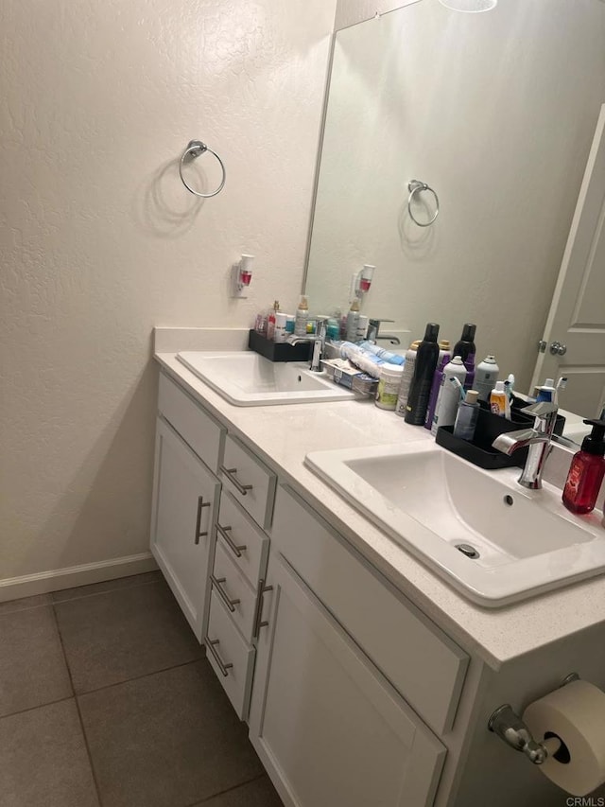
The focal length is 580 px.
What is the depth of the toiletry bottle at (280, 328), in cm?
198.3
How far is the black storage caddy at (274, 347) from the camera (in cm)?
199.7
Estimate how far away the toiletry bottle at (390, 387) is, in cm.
165.0
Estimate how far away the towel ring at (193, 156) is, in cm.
179.8
